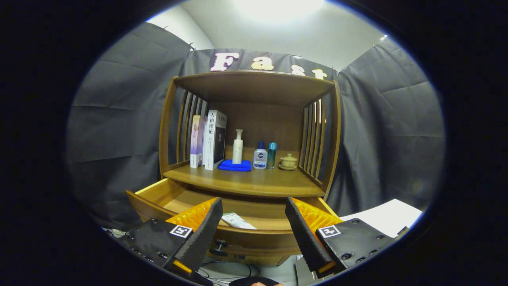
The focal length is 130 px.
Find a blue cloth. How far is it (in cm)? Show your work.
Position in the image: (226, 166)
Endpoints: (220, 164), (251, 166)
Apparent size = sqrt((251 - 220)**2 + (166 - 164)**2) = 31 px
Actual size ~ 13.1 cm
Distance from the camera = focal length * actual size / apparent size = 130 * 13.1 / 31 = 54.9 cm
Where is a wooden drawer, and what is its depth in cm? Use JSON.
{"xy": [166, 198], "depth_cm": 34.2}
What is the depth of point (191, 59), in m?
0.901
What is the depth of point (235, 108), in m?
0.675
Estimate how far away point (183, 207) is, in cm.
34.7
